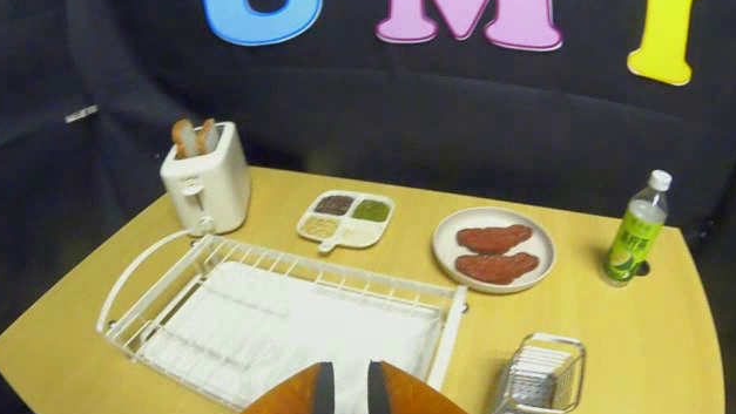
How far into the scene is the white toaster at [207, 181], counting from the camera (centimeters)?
59.1 cm
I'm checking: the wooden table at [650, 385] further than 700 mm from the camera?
Nope
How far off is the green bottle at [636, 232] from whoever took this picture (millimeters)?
448 mm
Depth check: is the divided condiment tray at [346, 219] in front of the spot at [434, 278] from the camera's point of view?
Nope
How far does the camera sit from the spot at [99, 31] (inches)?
30.4 in
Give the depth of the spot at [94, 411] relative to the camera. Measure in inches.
13.2 in
